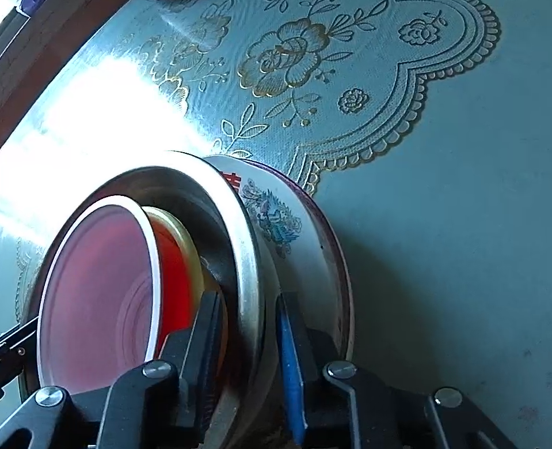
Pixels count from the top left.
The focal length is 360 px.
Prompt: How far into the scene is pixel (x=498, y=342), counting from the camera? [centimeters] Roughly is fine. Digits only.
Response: 13

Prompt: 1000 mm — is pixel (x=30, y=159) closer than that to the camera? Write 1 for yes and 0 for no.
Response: 1

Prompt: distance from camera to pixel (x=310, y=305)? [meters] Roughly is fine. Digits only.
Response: 0.14

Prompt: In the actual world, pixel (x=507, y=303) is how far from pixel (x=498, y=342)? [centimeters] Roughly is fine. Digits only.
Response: 2

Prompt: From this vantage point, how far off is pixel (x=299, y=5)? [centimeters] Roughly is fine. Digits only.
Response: 30

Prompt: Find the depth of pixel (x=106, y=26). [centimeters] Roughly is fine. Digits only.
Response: 63

